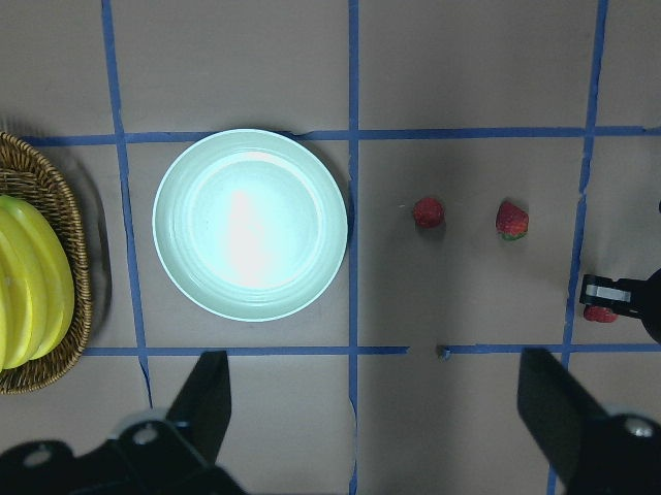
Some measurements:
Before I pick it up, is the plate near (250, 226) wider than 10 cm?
yes
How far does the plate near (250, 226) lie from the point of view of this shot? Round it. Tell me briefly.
The plate near (250, 226) sits 50 cm from the camera.
